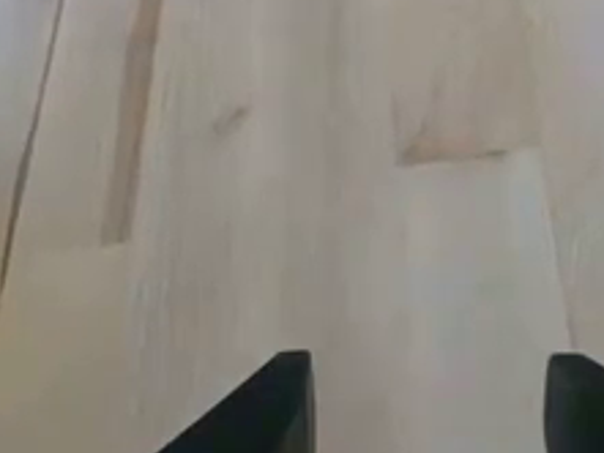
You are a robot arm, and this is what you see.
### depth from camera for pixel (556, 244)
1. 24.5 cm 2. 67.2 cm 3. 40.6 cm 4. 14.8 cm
1

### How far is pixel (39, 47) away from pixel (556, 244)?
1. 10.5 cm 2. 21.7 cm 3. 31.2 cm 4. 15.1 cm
2

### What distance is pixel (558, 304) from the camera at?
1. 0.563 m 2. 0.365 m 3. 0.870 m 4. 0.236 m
4

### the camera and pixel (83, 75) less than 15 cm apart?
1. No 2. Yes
1

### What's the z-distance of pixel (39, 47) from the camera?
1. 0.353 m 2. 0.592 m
1

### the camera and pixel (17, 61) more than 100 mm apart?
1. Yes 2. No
1

